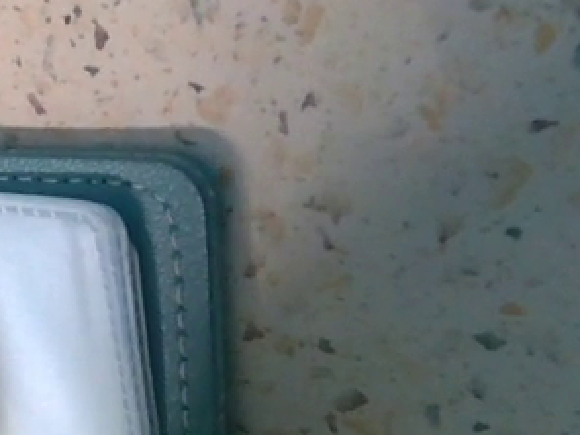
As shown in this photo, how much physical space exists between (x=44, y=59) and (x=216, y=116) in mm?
20

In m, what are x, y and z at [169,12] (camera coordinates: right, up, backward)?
(-0.012, 0.019, -0.074)

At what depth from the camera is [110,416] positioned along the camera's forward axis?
0.085 m

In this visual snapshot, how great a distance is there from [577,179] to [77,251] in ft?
0.158

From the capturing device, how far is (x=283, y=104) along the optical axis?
0.074 meters

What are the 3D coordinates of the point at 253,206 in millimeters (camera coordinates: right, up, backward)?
(-4, 1, -78)

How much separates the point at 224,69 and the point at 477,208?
0.027 m

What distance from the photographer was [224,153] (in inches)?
3.02

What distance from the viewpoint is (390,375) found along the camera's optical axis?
0.079m

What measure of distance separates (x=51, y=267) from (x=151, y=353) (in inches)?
0.57

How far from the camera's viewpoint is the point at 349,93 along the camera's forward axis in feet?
0.236

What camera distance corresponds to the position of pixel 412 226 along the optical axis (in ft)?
0.243

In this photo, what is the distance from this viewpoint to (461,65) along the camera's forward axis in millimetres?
69

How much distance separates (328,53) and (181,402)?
0.134 feet

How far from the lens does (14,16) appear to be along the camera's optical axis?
0.256 ft

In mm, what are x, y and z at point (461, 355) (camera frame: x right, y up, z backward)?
(17, -14, -77)

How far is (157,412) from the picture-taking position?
0.280ft

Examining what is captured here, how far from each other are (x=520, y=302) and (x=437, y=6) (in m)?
0.028
